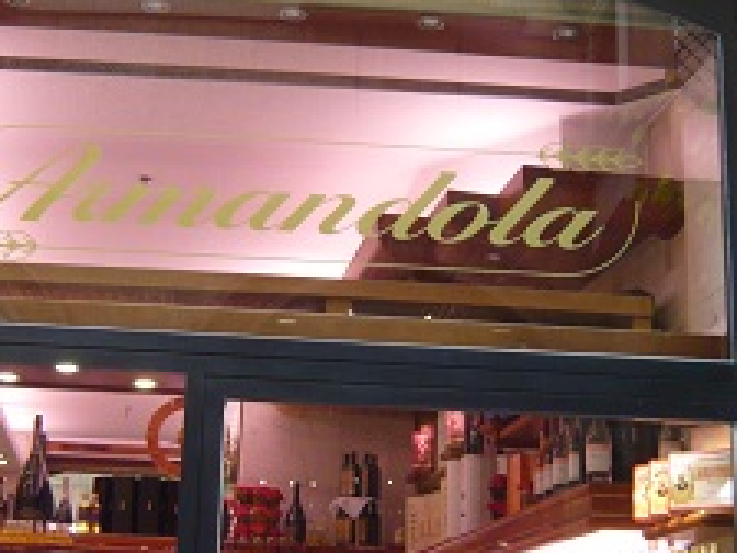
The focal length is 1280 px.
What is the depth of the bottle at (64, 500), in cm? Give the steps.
Edge pixels: (65, 475), (64, 525)
Actual size ≈ 29.8 cm
Apparent size = √((65 - 64)² + (525 - 475)²) = 50 px
Depth = focal length × actual size / apparent size = 1280 × 29.8 / 50 = 762.9 cm
